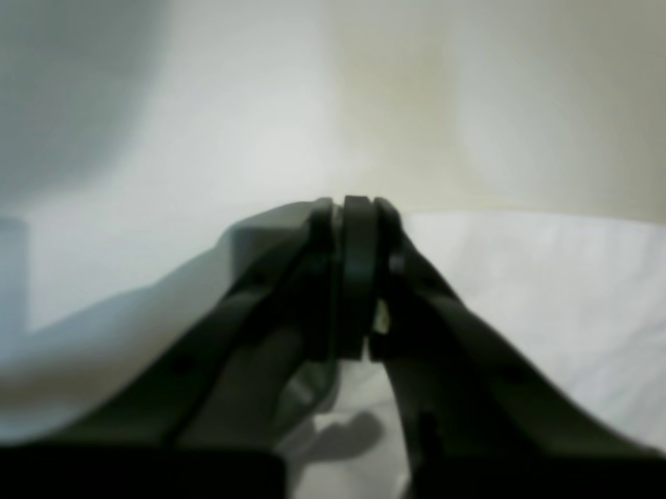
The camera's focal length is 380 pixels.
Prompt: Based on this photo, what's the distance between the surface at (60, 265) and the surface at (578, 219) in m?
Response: 0.181 m

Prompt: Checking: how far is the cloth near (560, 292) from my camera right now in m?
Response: 0.156 m

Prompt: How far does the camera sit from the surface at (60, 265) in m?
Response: 0.092 m

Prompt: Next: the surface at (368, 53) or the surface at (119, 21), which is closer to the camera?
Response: the surface at (119, 21)

